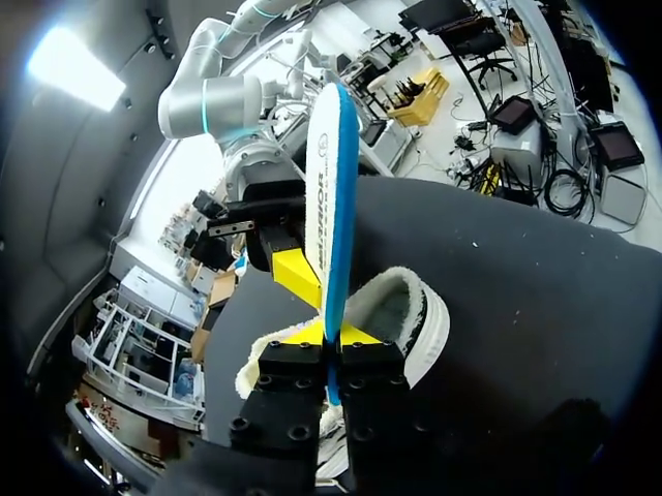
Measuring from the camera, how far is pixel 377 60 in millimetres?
4070

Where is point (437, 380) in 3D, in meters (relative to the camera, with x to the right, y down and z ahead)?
(0.079, 0.106, 0.129)

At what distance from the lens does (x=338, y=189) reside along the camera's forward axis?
0.07 m

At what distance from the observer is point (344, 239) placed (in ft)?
0.26

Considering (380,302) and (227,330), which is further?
(227,330)

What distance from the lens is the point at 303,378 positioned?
0.07 meters

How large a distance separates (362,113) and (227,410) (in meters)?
2.10

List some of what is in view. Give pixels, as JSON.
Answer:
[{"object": "blue-and-white foam insole", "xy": [331, 197]}]

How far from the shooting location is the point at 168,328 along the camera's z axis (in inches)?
108.45

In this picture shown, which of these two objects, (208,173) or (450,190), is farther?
(208,173)

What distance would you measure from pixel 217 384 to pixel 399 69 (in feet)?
17.64

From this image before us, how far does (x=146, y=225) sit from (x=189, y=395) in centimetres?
354.5

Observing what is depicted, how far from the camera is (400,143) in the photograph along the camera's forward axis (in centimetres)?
162.9

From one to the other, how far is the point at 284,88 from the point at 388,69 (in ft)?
16.40

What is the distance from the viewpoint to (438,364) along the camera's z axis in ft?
0.45

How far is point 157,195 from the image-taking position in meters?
3.40

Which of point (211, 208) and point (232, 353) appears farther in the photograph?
point (211, 208)

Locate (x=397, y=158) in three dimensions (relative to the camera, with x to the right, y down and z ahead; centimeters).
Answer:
(52.5, -68.7, 163.9)
